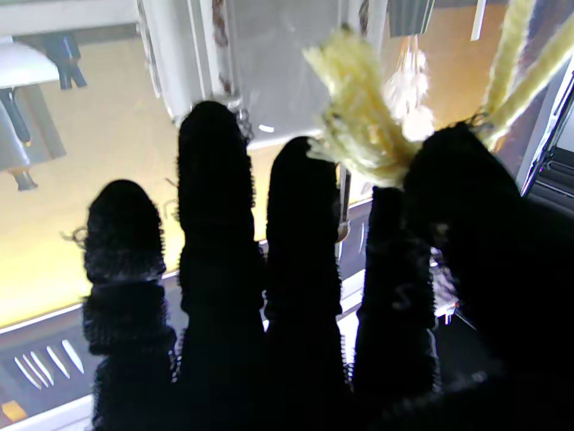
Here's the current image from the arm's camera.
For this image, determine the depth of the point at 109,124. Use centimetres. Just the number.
41.2

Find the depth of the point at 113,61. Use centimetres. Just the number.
39.2

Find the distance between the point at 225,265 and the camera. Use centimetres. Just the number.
9.1

